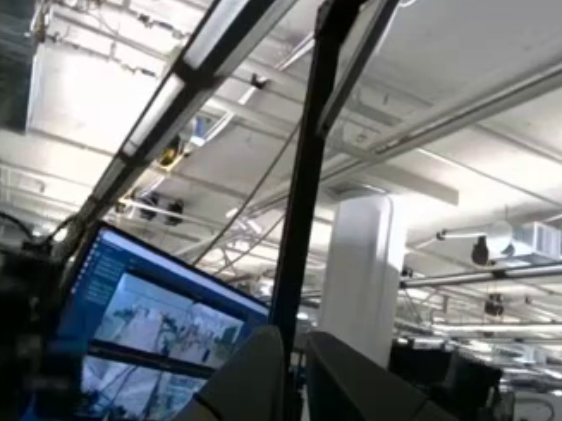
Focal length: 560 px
point (x=514, y=19) distance to camera ... 1.60m
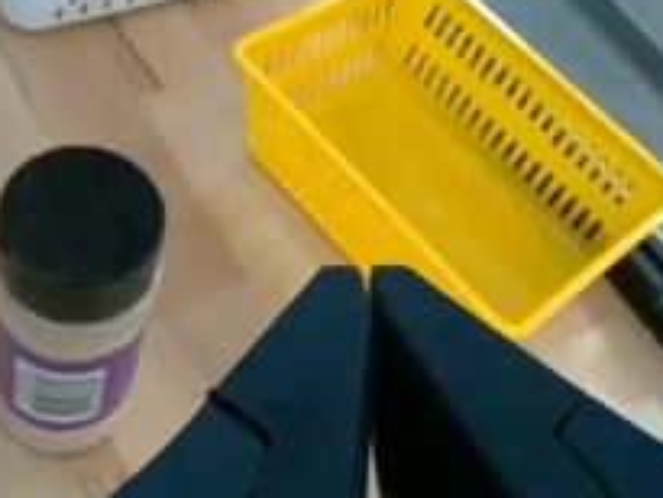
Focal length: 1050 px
point (x=334, y=337) distance to camera ... 0.09m
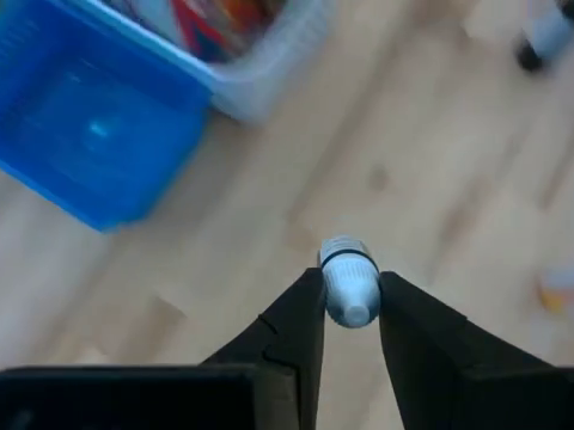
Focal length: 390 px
point (x=525, y=269) distance to camera ... 0.28m
